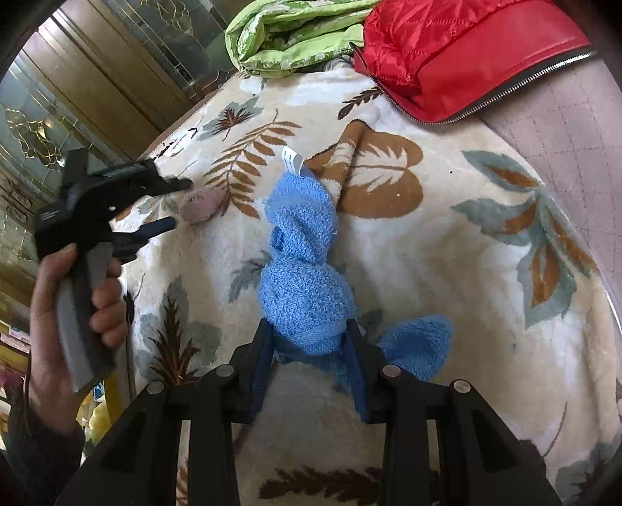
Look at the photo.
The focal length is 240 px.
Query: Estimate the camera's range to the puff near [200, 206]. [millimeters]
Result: 242 mm or so.
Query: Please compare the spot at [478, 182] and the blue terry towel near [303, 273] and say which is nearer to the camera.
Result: Looks like the blue terry towel near [303, 273].
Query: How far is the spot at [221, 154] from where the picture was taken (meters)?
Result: Roughly 0.310 m.
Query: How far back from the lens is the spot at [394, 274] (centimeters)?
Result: The camera is 15.9 cm from the spot at [394, 274].
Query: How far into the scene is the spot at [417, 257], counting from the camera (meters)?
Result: Looks like 0.157 m.
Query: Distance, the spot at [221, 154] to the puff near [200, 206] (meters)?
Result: roughly 0.119 m
